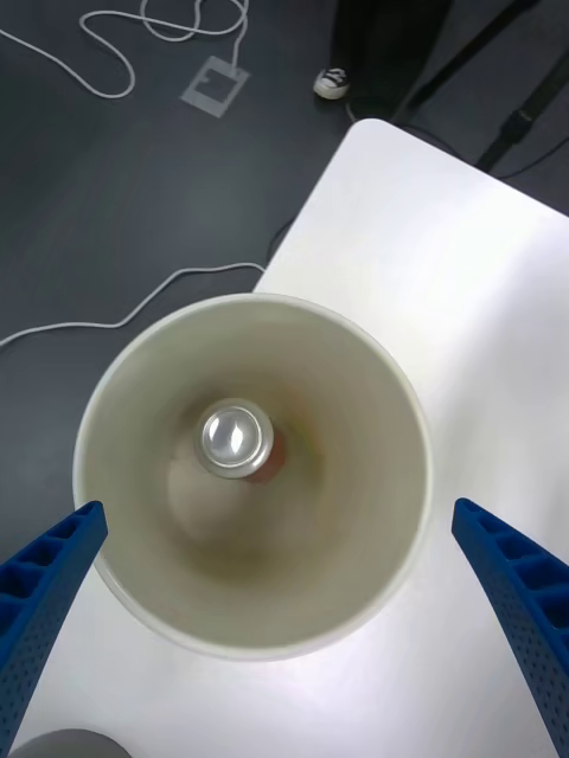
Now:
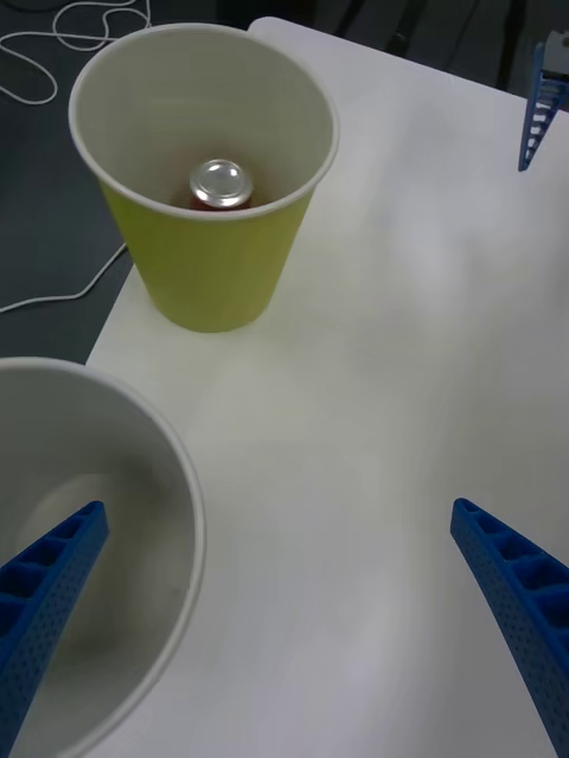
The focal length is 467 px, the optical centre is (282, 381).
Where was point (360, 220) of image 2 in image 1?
[434, 419]
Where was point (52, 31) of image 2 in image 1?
[140, 14]
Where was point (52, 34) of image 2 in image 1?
[139, 18]
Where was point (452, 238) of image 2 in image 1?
[538, 456]
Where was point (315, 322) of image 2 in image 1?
hidden
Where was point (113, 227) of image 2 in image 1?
[165, 252]
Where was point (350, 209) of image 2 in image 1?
[424, 401]
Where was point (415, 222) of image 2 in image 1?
[499, 428]
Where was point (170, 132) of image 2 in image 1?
[220, 372]
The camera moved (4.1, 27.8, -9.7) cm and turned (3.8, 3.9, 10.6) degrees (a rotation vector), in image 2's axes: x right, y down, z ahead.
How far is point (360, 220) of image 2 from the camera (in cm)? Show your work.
Match in image 1: (434, 419)
Lens distortion: small
Corrected for the turn = (434, 419) rotated by (-3.8, -3.9, -10.6) degrees = (408, 424)
Shift in y = 424 - 220 = 204 px
Pixels from centre = 424 - 381 = 43 px
Depth = (focal length * move down - pixels from centre * move ahead) / shift = (467 * 27.8 - 43 * (-9.7)) / 204 = (12982.6 - (-417.1)) / 204 = 13399.7 / 204 = 65.7 cm
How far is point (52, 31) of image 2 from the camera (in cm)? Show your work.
Match in image 1: (140, 14)
Lens distortion: small
Corrected for the turn = (140, 14) rotated by (-3.8, -3.9, -10.6) degrees = (50, 86)
Shift in y = 86 - 31 = 55 px
Pixels from centre = 86 - 381 = -295 px
Depth = (focal length * move down - pixels from centre * move ahead) / shift = (467 * 27.8 - (-295) * (-9.7)) / 55 = (12982.6 - 2861.5) / 55 = 10121.1 / 55 = 184.0 cm
